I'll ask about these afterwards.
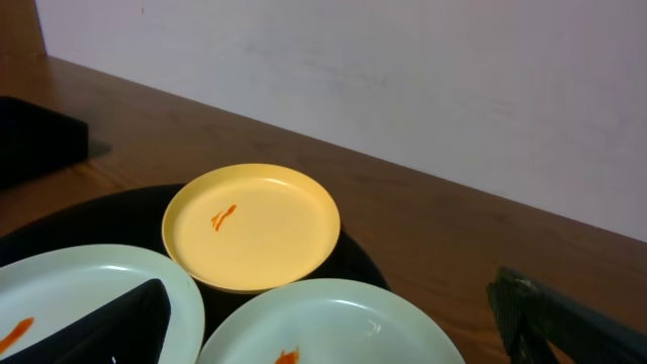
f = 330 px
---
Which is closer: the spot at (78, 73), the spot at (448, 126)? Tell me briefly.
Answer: The spot at (448, 126), it seems.
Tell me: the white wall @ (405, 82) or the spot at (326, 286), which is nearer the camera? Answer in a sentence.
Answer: The nearer one is the spot at (326, 286).
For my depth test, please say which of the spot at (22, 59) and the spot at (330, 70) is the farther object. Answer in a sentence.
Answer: It would be the spot at (22, 59).
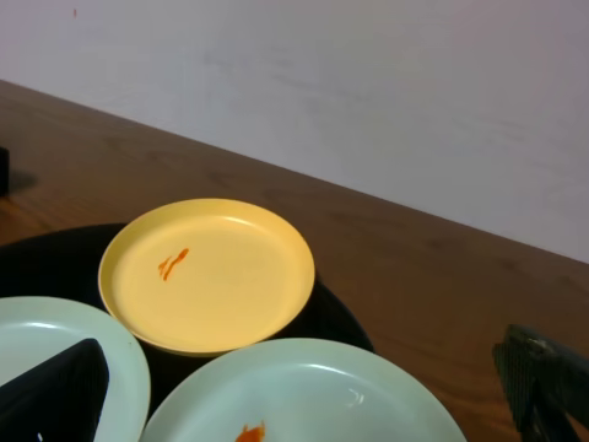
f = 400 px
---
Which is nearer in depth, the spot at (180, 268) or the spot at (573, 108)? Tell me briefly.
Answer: Closer: the spot at (180, 268)
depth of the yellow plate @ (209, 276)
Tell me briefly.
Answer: Maybe 35.4 cm.
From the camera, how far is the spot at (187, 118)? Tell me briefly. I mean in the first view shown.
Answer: About 64.9 cm.
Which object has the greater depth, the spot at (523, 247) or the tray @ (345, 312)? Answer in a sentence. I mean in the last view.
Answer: The spot at (523, 247) is further.
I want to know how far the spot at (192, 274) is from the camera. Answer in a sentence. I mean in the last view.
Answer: Its depth is about 35.3 cm.
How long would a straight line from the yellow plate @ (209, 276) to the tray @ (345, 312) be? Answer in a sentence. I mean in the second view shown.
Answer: It comes to 12.8 cm.
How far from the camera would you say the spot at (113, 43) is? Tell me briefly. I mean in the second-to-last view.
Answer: Depth: 74.2 cm.
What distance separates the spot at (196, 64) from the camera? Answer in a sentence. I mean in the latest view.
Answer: The depth is 62.5 cm.
